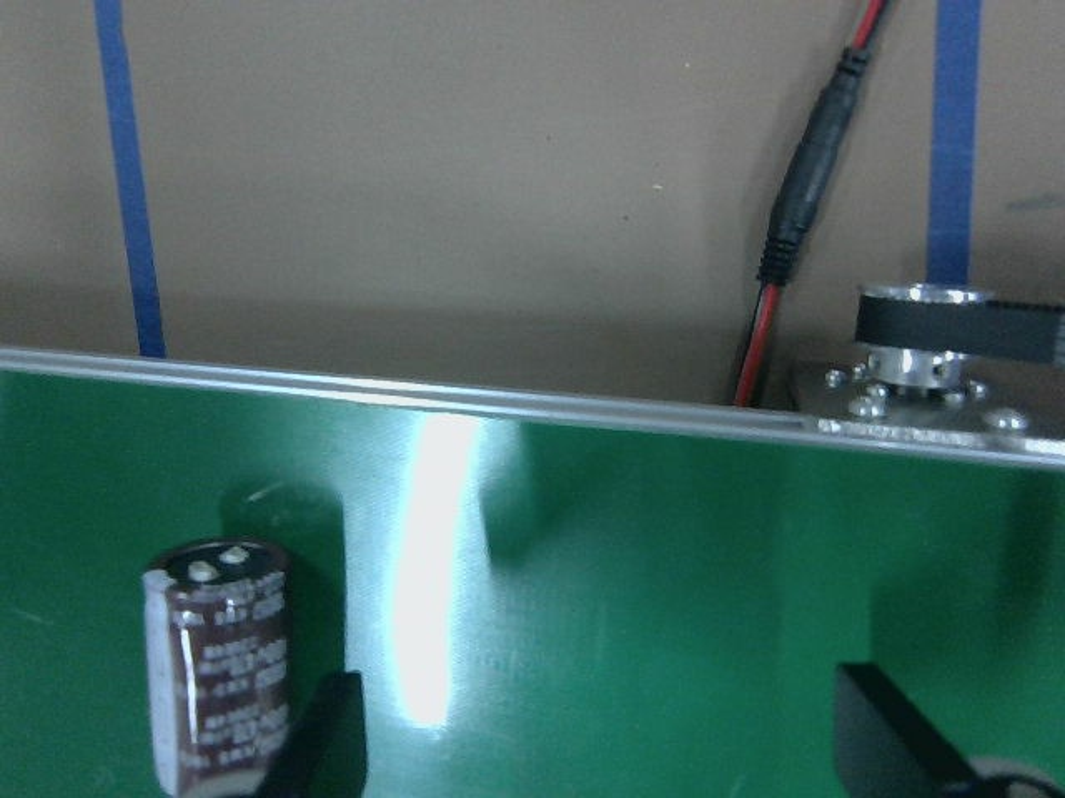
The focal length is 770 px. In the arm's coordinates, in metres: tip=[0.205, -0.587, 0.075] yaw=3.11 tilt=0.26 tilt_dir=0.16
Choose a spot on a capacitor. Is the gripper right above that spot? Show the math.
Capacitor: at (217, 599)
Spot straight below the gripper: (605, 653)
Gap right in the picture ≈ -0.078 m
Gap up in the picture ≈ 0.017 m
Picture right, in the arm's axes = (cos(yaw), sin(yaw)) = (cos(3.11), sin(3.11)) = (-1.000, 0.032)
Picture up, in the arm's axes = (-sin(yaw), cos(yaw)) = (-0.032, -1.000)
Move = gap right * picture right + gap up * picture up = -0.078 * (-1.000, 0.032) + 0.017 * (-0.032, -1.000) = (0.077, -0.019) m
Goal = tip + move = (0.205, -0.587) + (0.077, -0.019) = (0.282, -0.606) m
Length of the move = sqrt(0.077^2 + (-0.019)^2) = 0.079 m
Lined up (within 0.02 m)? 0.079 >= 0.02, so no
